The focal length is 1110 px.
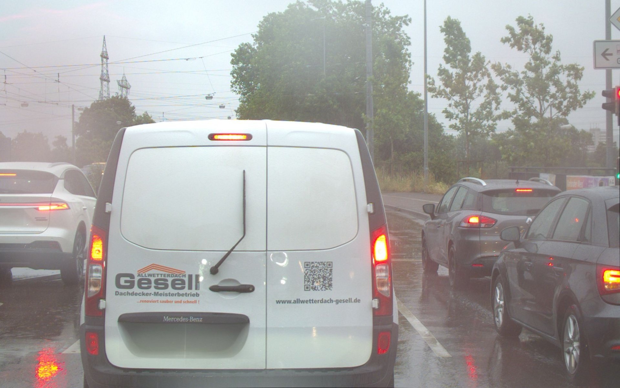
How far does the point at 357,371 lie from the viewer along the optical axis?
19.1ft

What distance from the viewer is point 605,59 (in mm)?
22936

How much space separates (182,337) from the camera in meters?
5.80

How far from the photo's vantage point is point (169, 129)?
5857 mm

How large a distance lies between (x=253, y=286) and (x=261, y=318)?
173 mm

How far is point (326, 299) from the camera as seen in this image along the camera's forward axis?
579 cm

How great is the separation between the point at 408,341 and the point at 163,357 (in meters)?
1.28

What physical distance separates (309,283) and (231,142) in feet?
2.76

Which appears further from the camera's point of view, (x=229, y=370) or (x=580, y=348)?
(x=580, y=348)

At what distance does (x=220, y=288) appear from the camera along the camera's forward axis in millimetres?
5776

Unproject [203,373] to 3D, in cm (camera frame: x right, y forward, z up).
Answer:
(-54, 575, -95)

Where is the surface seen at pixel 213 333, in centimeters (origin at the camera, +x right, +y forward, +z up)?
(-49, 576, -74)

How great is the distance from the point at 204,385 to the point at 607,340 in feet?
9.73

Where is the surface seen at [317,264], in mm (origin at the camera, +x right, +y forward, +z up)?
(53, 5812, -385)

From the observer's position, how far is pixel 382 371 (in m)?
5.79

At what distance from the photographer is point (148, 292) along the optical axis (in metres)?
5.76

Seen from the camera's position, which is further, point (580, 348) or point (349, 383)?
point (580, 348)

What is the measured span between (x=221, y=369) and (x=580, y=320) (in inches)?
122

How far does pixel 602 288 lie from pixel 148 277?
3184mm

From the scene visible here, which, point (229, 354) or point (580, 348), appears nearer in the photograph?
point (229, 354)

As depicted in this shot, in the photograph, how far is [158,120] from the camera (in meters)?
5.77
